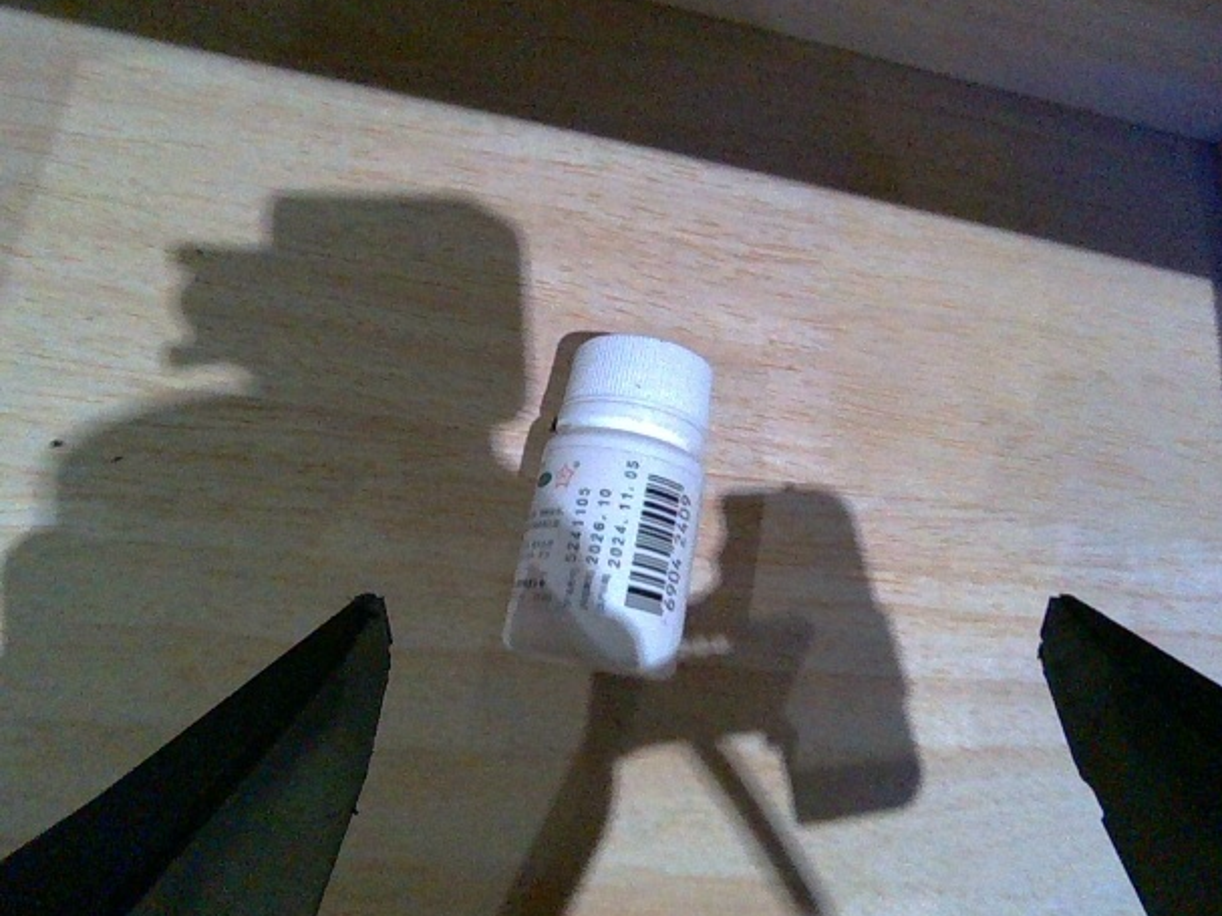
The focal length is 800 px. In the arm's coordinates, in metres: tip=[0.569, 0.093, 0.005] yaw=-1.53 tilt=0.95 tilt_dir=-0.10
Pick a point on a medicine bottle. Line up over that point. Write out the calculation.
Medicine bottle: at (615, 506)
Spot straight below the gripper: (659, 659)
Error right in the image ≈ -0.009 m
Error up in the image ≈ 0.023 m
Image right, in the arm's axes = (cos(yaw), sin(yaw)) = (cos(-1.53), sin(-1.53)) = (0.041, -0.999)
Image up, in the arm's axes = (-sin(yaw), cos(yaw)) = (0.999, 0.041)
Move = error right × image right + error up × image up = -0.009 × (0.041, -0.999) + 0.023 × (0.999, 0.041) = (0.023, 0.010) m
Goal = tip + move = (0.569, 0.093) + (0.023, 0.010) = (0.592, 0.103) m
Distance to move = √(0.023² + 0.010²) = 0.025 m
Lined up to begin with (within 0.02 m)? 0.025 ≥ 0.02, so no
